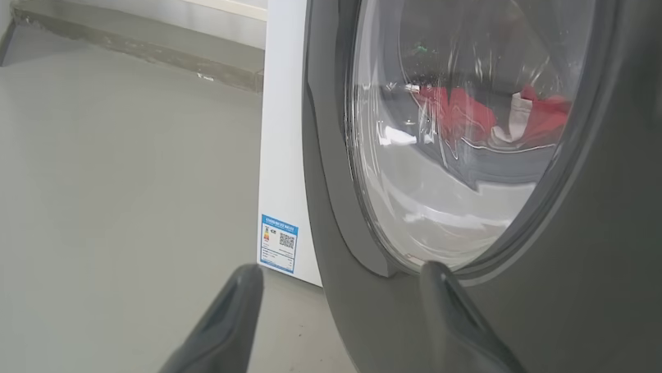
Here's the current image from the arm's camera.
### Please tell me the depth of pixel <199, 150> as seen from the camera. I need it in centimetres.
105.9

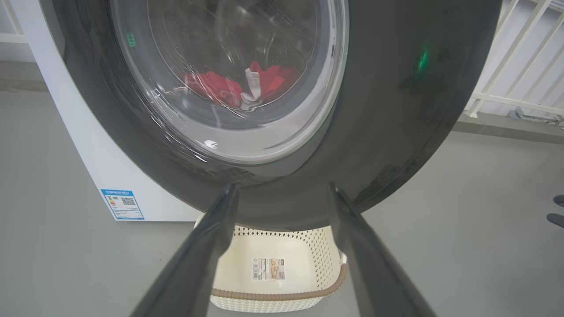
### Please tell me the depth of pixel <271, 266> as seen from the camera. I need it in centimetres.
52.2

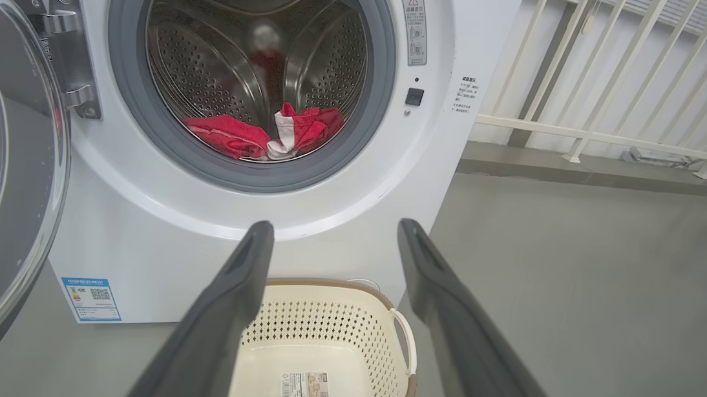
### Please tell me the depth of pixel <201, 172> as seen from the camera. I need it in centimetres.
41.3

